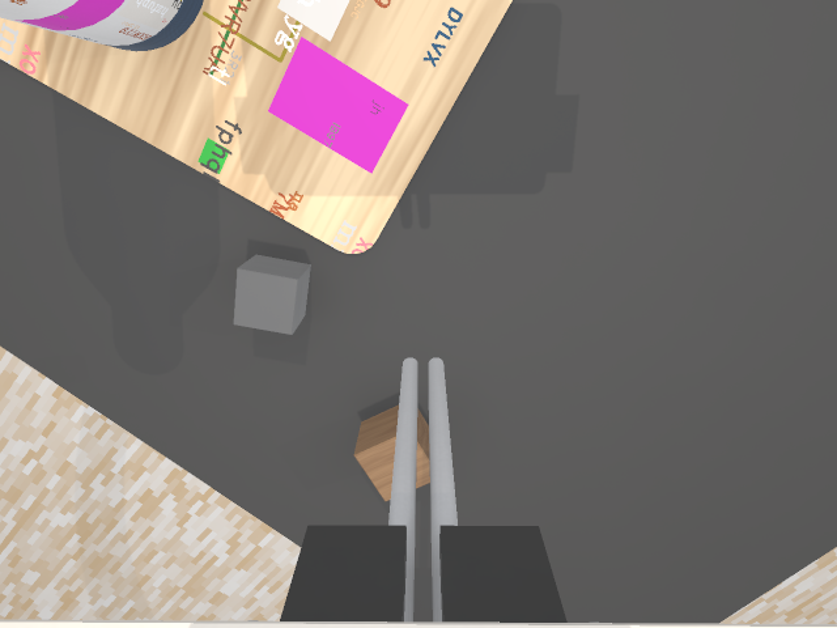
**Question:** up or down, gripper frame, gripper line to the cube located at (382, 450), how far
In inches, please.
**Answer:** 2.9 in down

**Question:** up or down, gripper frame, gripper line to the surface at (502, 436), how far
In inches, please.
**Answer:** 3.3 in down

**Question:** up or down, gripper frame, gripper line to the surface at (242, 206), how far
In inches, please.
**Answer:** 1.3 in up

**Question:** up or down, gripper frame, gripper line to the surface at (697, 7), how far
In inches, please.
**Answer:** 4.3 in up

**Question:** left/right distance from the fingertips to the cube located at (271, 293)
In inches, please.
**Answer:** 2.5 in to the left

